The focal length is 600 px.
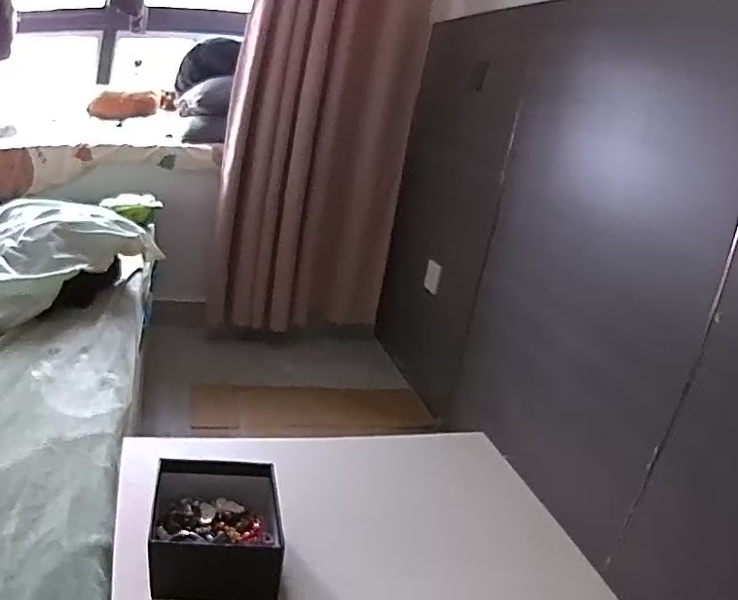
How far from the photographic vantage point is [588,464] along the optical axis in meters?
1.03

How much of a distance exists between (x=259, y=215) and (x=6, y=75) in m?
1.66

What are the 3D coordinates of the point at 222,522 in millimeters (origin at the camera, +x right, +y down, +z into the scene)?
(-120, 176, 450)

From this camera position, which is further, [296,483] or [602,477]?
[602,477]

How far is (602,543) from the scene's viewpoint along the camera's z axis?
3.122ft

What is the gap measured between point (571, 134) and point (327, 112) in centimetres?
87.7

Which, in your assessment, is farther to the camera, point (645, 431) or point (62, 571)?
point (645, 431)

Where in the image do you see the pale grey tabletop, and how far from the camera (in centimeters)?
(403, 551), 50.0 centimeters

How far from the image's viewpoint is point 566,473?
108.3 cm

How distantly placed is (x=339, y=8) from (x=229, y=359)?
3.856ft

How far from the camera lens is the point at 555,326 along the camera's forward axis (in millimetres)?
1184

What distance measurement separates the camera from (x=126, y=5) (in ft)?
6.67

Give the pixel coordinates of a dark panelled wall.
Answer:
(715,279)

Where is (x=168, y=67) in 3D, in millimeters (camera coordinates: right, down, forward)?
(-921, -1144, 2596)

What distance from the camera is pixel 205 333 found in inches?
80.08

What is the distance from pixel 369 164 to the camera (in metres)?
1.95

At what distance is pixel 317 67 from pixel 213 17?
1.18 meters

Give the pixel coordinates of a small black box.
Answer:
(215, 532)

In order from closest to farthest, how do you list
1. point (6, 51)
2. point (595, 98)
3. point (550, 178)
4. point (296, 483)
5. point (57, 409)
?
point (296, 483), point (57, 409), point (595, 98), point (550, 178), point (6, 51)

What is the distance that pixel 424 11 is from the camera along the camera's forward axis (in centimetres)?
185.6
